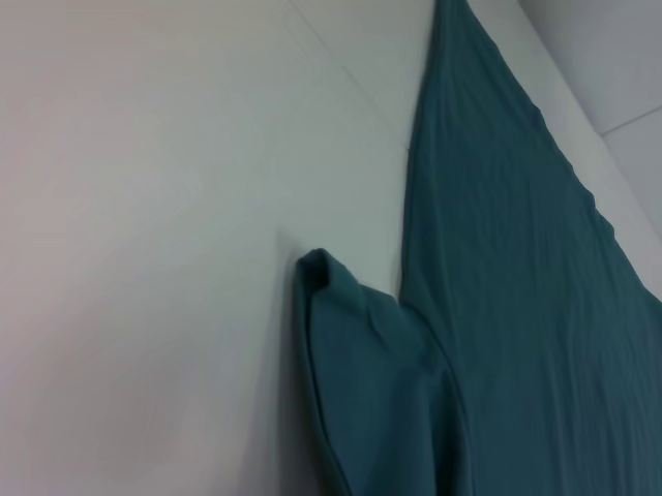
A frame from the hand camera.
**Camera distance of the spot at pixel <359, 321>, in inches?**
10.6

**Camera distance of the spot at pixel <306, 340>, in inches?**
9.5

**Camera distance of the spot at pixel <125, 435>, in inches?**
6.6

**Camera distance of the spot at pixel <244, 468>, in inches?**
7.7

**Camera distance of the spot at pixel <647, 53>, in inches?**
34.4

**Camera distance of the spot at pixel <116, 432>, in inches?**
6.6

